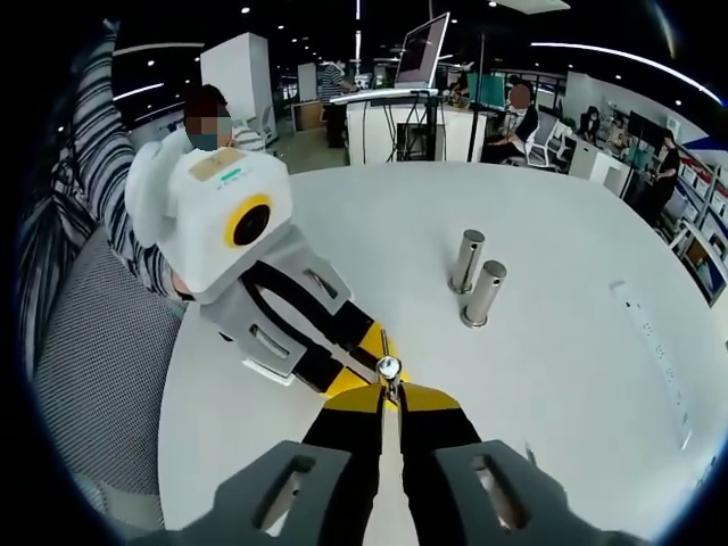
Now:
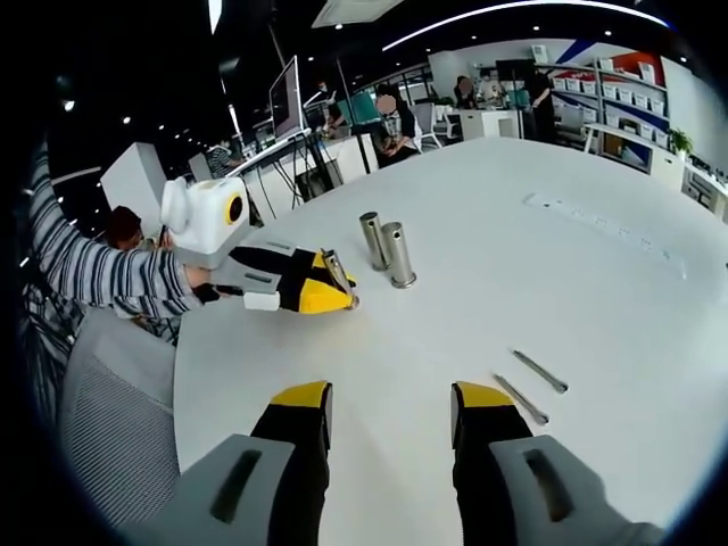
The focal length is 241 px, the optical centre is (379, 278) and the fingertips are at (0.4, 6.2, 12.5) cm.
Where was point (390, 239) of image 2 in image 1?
[487, 281]
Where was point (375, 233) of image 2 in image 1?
[472, 257]
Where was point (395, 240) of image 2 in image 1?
[491, 284]
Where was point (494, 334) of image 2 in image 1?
[521, 423]
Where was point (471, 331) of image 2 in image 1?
[505, 410]
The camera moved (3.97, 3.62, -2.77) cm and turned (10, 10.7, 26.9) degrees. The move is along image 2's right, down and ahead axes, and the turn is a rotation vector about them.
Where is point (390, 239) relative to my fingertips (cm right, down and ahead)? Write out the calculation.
Match in image 1: (487, 281)
Lens distortion: too large to triangulate
Depth ≈ 21.1 cm
Right of the camera = (x - centre x) × depth / focal length = (390 - 379) × 21.1 / 241 = 1.0 cm
Down from the camera = (y - centre y) × depth / focal length = (239 - 278) × 21.1 / 241 = -3.4 cm
From the fingertips = (right, down, depth) - fingertips = (1.0, -3.4, 21.1) - (0.4, 6.2, 12.5) = (0.6, -9.6, 8.6) cm
Between the fingers? no
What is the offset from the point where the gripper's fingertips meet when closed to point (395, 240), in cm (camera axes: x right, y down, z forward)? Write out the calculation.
Match in image 1: (491, 284)
Lens distortion: too large to triangulate
Depth ≈ 21.0 cm
Right of the camera = (x - centre x) × depth / focal length = (395 - 379) × 21.0 / 241 = 1.4 cm
Down from the camera = (y - centre y) × depth / focal length = (240 - 278) × 21.0 / 241 = -3.3 cm
From the fingertips = (right, down, depth) - fingertips = (1.4, -3.3, 21.0) - (0.4, 6.2, 12.5) = (1.0, -9.5, 8.5) cm
Between the fingers? no
